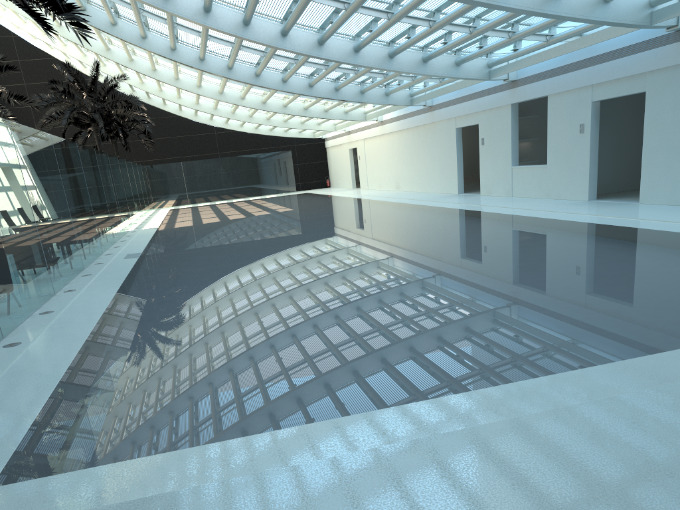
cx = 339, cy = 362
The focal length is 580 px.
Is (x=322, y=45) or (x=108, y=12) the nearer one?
(x=322, y=45)

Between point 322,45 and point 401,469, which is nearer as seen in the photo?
point 401,469

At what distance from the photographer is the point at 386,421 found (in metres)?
3.65

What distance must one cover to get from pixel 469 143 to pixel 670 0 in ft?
62.9

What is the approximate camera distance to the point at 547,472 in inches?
111

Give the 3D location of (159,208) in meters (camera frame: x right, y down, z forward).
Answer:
(-11.48, -9.84, 36.86)

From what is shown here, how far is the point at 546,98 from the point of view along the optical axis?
1863cm

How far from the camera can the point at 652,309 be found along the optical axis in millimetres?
5345

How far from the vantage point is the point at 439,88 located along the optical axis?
2107cm

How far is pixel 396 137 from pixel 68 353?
76.8ft

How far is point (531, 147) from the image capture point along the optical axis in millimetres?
18984

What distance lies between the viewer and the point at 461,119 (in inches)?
787

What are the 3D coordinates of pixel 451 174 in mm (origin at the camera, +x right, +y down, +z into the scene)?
(4142, -6950, 21430)

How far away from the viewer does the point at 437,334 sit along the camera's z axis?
5.31 meters

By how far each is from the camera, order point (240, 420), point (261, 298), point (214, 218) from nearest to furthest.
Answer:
point (240, 420), point (261, 298), point (214, 218)

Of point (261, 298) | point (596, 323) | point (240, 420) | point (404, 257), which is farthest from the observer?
point (404, 257)

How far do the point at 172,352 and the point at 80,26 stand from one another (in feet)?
20.9

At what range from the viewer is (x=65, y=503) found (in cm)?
308

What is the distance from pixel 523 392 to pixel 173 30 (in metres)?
17.5

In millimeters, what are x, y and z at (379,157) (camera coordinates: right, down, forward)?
(1988, -10351, 29136)

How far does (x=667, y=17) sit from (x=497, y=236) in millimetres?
4728

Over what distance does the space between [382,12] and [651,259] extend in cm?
844

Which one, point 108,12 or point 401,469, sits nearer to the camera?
point 401,469
